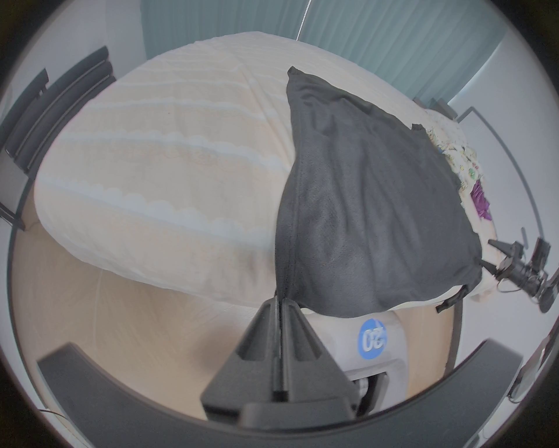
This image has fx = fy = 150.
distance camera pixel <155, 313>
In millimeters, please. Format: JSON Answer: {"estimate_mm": 387}
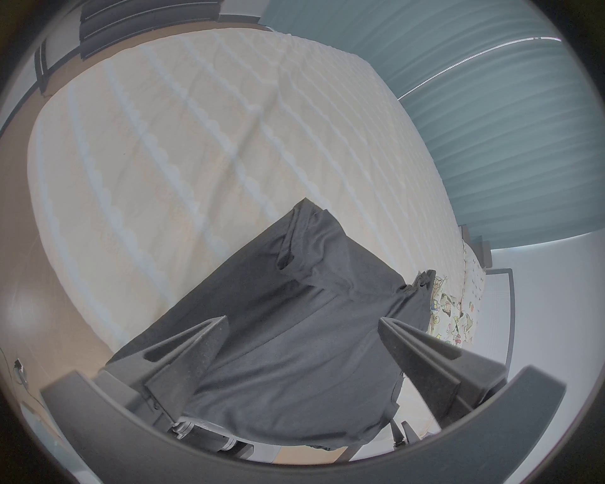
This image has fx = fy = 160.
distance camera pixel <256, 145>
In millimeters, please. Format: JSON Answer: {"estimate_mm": 198}
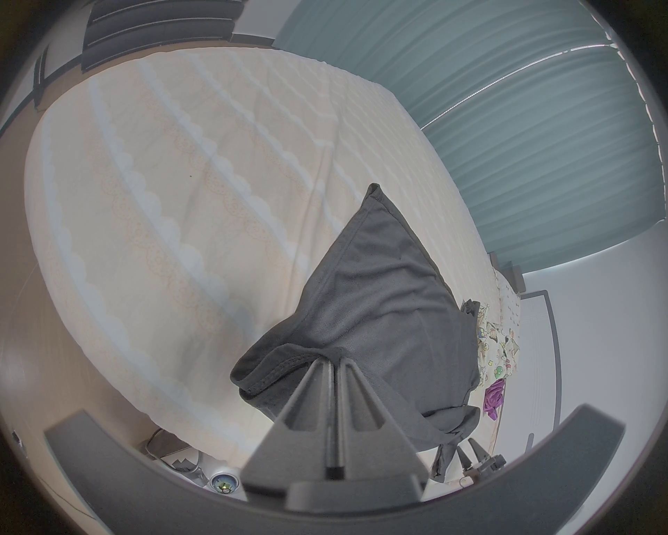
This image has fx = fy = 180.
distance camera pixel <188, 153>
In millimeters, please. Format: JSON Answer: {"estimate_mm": 121}
